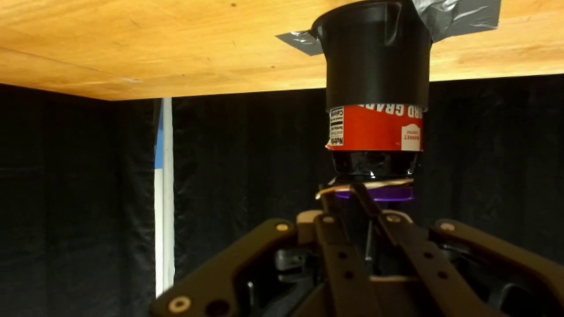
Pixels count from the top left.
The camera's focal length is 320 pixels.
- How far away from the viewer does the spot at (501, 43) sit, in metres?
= 0.298
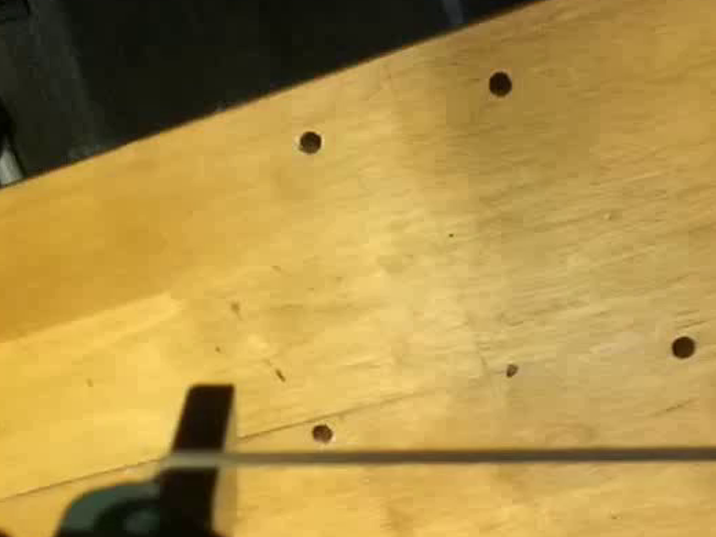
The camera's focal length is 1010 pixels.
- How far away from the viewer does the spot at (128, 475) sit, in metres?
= 0.462
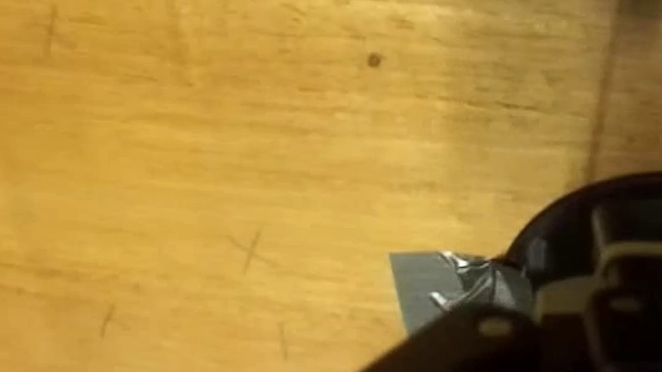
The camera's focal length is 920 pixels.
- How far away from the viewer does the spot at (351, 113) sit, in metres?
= 0.257
